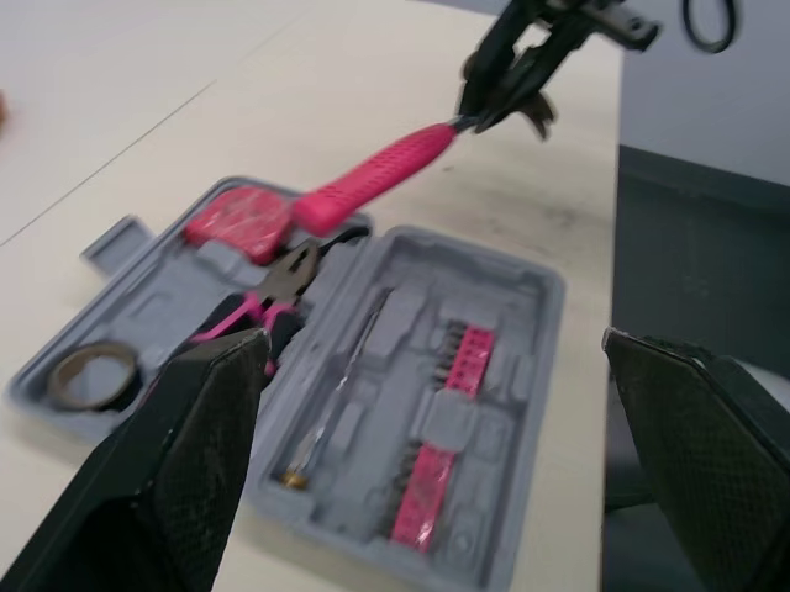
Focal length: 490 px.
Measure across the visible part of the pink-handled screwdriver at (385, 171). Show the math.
Actual span ~ 1.9 cm
Edge pixels: (375, 155), (395, 185)
Apparent span = sqrt((395 - 375)**2 + (185 - 155)**2) = 36 px
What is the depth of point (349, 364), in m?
0.259
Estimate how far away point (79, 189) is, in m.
0.355
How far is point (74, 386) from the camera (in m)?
0.240
